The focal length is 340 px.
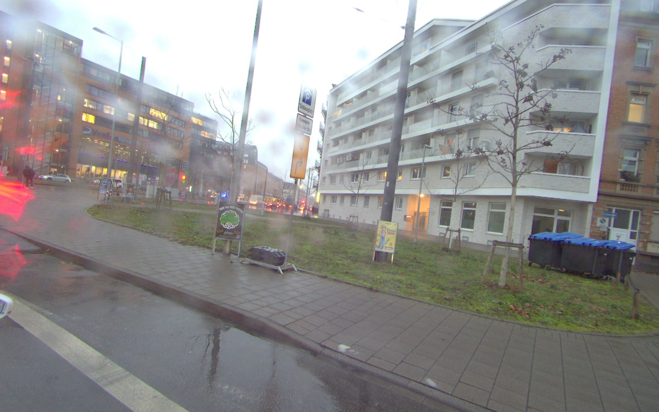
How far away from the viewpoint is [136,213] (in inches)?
601

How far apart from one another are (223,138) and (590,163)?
23982 millimetres

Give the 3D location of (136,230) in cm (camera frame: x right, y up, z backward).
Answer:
(-596, -44, -1037)

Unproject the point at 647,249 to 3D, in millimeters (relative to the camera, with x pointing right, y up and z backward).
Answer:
(21146, -2226, -22614)

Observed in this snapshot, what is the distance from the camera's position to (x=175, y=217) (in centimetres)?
1626

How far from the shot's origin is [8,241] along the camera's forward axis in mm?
7398

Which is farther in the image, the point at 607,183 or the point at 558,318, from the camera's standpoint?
the point at 607,183

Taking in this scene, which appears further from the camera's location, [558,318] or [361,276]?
[361,276]

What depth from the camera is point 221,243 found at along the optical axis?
31.6 feet

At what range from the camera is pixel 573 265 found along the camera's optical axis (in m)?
13.0

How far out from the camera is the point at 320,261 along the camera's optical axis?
352 inches

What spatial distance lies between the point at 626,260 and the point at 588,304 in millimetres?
7282

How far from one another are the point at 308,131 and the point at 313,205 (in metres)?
1.51

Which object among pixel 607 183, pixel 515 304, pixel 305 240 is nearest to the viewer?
pixel 515 304

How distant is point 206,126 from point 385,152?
3241 cm

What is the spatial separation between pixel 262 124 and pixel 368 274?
4.08m

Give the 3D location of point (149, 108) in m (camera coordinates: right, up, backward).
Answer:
(-8.68, 4.92, -16.24)

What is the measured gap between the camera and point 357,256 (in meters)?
11.1

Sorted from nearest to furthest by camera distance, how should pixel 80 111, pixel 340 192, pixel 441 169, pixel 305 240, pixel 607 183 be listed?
pixel 305 240
pixel 607 183
pixel 441 169
pixel 340 192
pixel 80 111

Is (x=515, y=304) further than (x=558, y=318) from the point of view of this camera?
Yes

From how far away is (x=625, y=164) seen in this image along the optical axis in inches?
1027

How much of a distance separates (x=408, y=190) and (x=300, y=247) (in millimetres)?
26378

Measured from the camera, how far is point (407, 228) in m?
36.8
